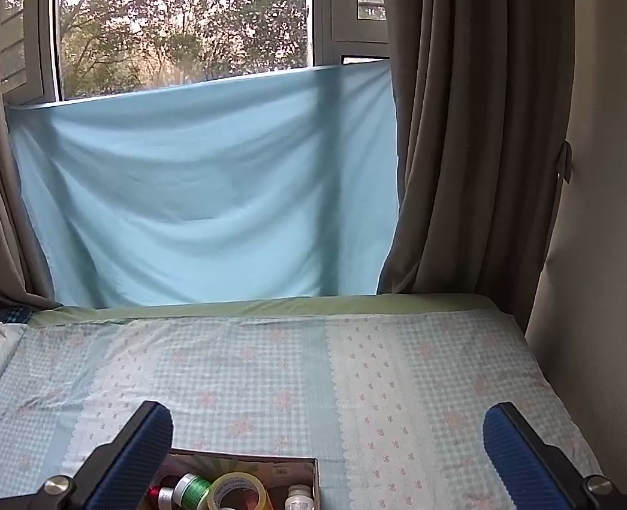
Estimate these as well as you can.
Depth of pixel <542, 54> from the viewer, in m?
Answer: 0.713 metres.
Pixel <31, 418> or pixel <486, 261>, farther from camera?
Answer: Pixel <486, 261>.
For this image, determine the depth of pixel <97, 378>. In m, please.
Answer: 0.779 metres.
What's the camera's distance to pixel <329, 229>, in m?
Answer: 1.185 metres.
